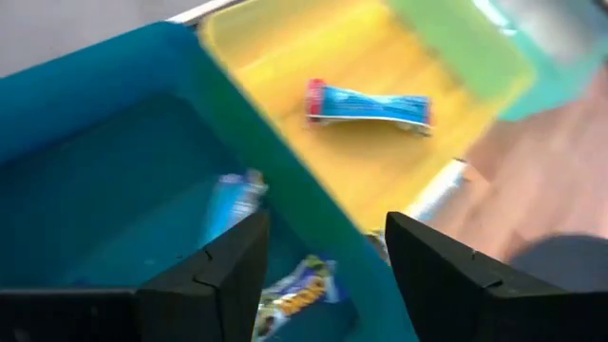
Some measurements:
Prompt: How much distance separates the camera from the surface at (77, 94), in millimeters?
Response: 192 millimeters.

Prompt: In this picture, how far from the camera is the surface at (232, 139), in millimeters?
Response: 240 millimeters.

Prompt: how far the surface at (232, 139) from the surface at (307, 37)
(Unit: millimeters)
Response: 149 millimeters.

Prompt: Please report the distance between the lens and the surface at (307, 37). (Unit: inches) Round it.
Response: 12 inches.

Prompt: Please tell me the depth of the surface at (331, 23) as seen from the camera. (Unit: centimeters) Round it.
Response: 33 centimeters.

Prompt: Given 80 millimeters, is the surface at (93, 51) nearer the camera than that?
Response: No.

